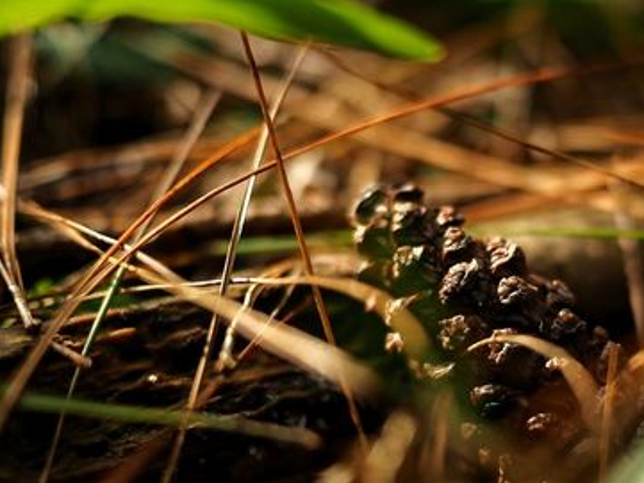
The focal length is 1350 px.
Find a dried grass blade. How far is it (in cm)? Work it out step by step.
Location: (300, 232)
Edge pixels: (243, 32), (364, 450)
Apparent span = sqrt((364 - 243)**2 + (450 - 32)**2) = 435 px
True span ~ 8.5 cm
Depth = focal length * true span / apparent span = 1350 * 8.5 / 435 = 26.4 cm
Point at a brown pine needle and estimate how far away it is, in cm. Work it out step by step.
Location: (222, 289)
Edge pixels: (168, 482), (304, 50)
Apparent span = sqrt((304 - 168)**2 + (482 - 50)**2) = 453 px
True span ~ 8.6 cm
Depth = focal length * true span / apparent span = 1350 * 8.6 / 453 = 25.6 cm
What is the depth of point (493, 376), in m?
0.24
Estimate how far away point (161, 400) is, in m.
0.24
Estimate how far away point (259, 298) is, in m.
0.26
